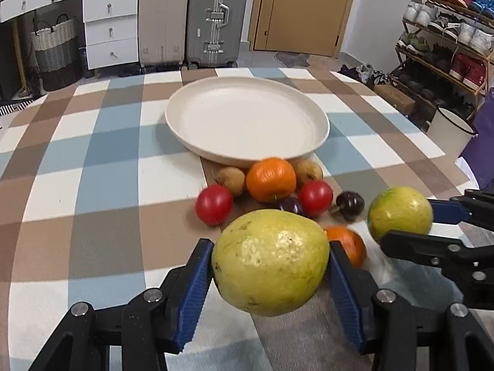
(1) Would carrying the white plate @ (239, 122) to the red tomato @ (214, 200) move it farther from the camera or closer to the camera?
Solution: closer
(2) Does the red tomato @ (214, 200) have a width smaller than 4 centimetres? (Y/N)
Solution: Y
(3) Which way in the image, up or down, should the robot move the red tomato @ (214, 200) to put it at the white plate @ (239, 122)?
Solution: up
